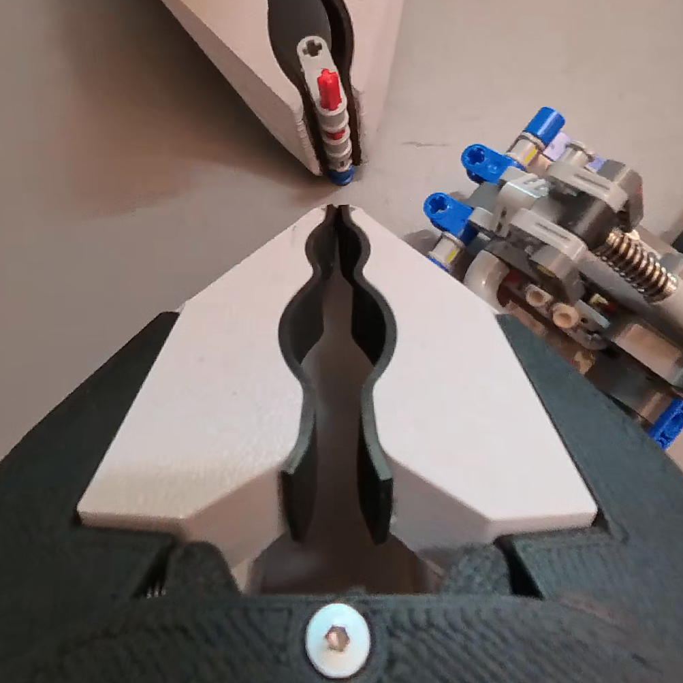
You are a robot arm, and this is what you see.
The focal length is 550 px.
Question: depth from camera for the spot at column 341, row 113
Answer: Depth: 12.3 centimetres.

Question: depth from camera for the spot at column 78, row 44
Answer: Depth: 16.5 centimetres.

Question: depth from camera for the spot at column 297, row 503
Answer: Depth: 7.9 centimetres.

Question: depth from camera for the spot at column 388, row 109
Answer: Depth: 16.0 centimetres.

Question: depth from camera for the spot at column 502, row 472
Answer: Depth: 7.2 centimetres.

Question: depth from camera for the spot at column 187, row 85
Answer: Depth: 16.3 centimetres.

